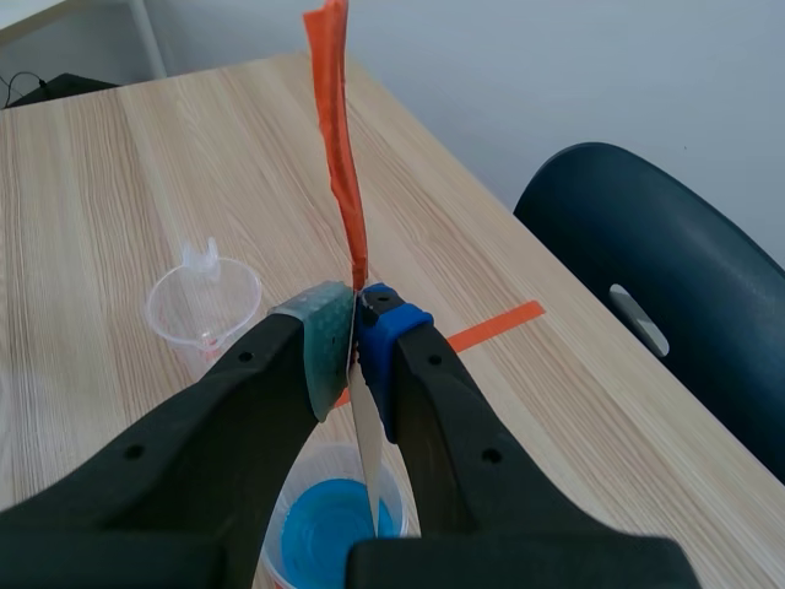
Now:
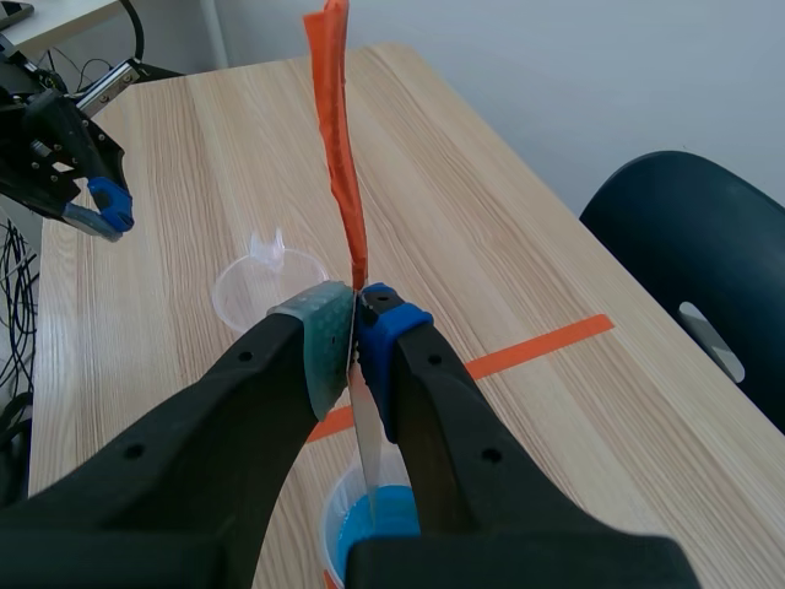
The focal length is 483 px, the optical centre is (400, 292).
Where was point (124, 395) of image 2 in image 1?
[62, 415]
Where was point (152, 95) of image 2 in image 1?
[82, 108]
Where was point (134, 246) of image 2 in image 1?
[67, 262]
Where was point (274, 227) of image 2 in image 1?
[208, 236]
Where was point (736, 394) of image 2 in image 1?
[659, 369]
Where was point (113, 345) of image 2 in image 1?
[48, 365]
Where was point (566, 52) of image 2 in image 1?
[497, 51]
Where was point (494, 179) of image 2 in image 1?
[429, 178]
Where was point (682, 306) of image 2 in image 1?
[612, 287]
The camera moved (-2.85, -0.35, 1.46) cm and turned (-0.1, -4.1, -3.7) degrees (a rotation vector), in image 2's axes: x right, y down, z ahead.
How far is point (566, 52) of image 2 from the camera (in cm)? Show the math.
Same point in image 1: (497, 51)
Lens distortion: small
Corrected for the turn = (497, 51) rotated by (0.1, 4.1, 3.7) degrees = (549, 54)
Shift in x = 549 - 566 = -17 px
Pixels from centre = 549 - 400 = 149 px
Depth = (focal length * move right - pixels from centre * move ahead) / shift = (483 * (-2.85) - 149 * 1.46) / (-17) = (-1376.55 - 217.54) / (-17) = -1594.09 / (-17) = 93.8 cm
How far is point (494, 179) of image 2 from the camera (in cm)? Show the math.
Same point in image 1: (429, 178)
Lens distortion: small
Corrected for the turn = (429, 178) rotated by (0.1, 4.1, 3.7) degrees = (471, 180)
Shift in x = 471 - 494 = -23 px
Pixels from centre = 471 - 400 = 71 px
Depth = (focal length * move right - pixels from centre * move ahead) / shift = (483 * (-2.85) - 71 * 1.46) / (-23) = (-1376.55 - 103.66) / (-23) = -1480.21 / (-23) = 64.4 cm
